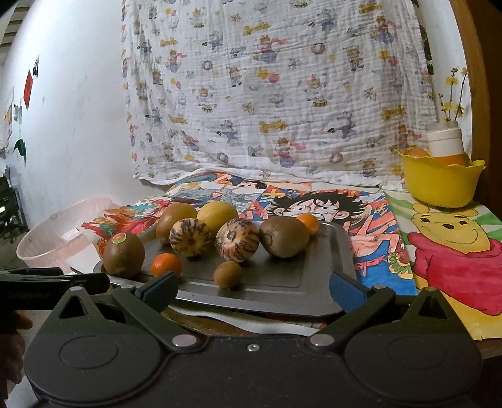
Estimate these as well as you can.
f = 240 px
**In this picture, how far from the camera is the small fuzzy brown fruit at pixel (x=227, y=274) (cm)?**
22.1 cm

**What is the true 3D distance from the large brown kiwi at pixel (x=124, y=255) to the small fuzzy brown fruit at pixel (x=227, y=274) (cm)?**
12.0 cm

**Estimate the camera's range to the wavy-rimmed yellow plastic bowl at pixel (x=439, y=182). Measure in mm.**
328 mm

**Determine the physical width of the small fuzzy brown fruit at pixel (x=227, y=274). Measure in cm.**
2.8 cm

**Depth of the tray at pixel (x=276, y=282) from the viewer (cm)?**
23.3 cm

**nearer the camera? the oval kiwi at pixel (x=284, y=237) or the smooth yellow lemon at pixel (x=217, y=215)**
The oval kiwi

